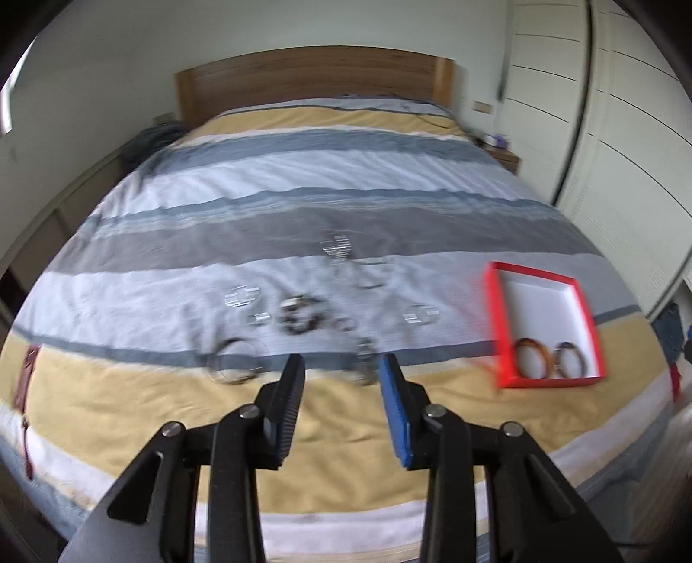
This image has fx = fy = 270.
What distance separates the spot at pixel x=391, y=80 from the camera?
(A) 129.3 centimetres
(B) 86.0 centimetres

(A) 129.3 centimetres

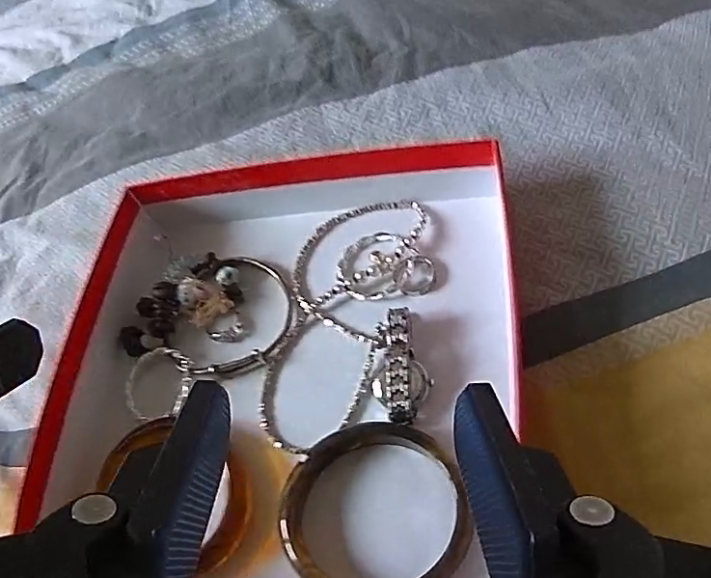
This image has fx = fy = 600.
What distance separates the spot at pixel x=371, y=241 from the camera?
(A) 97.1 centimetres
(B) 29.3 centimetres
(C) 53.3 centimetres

(B) 29.3 centimetres

